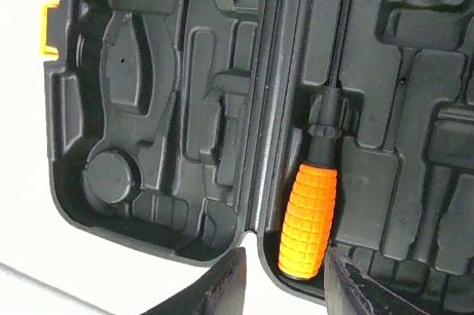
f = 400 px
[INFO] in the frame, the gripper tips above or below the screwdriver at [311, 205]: below
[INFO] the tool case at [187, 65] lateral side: left
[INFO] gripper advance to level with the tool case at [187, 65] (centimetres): 14
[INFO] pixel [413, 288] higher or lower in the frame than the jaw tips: lower
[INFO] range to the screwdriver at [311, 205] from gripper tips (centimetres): 7
